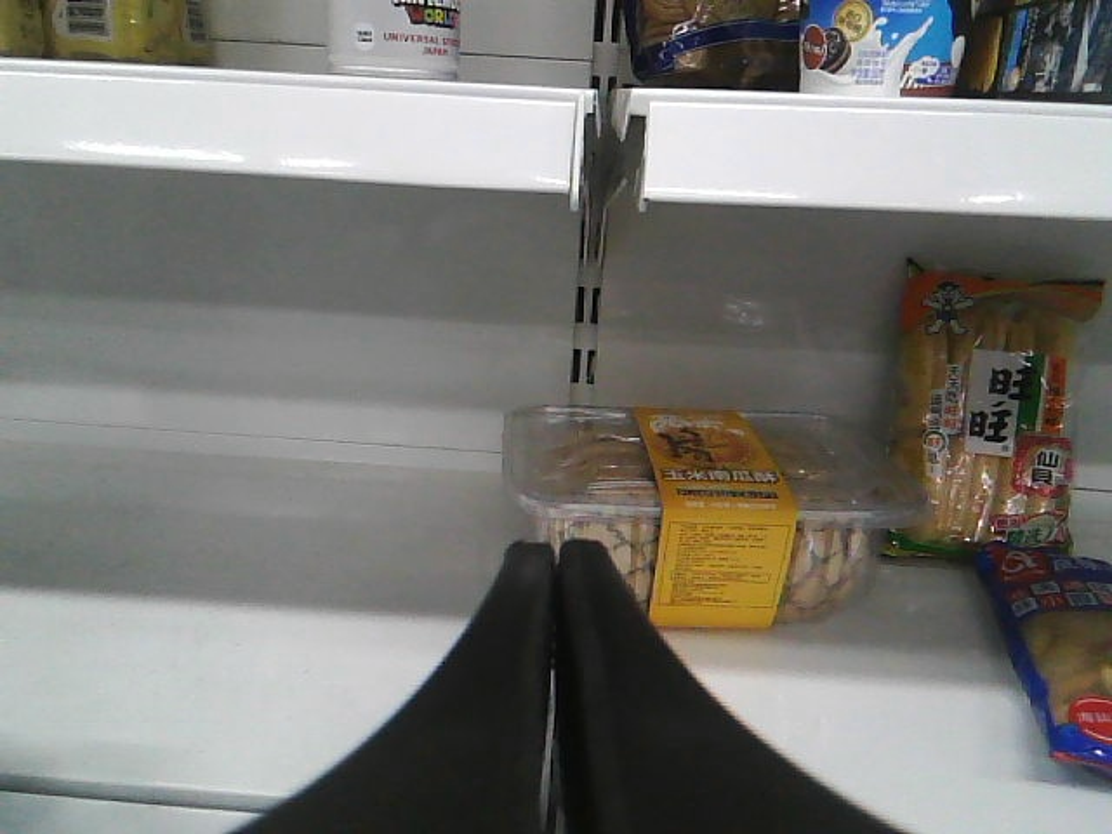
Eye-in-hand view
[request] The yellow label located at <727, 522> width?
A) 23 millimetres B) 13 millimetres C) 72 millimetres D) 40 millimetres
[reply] C
